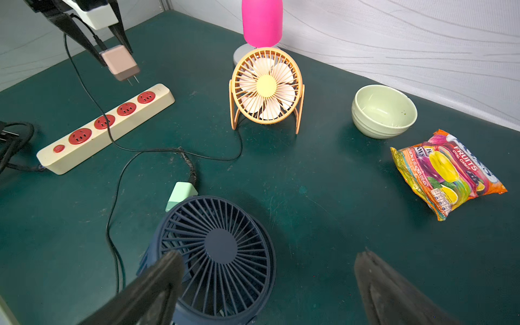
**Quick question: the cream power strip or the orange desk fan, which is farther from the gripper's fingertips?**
The cream power strip

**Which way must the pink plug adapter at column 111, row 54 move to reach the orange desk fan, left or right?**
Right

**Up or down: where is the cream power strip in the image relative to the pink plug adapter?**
Down

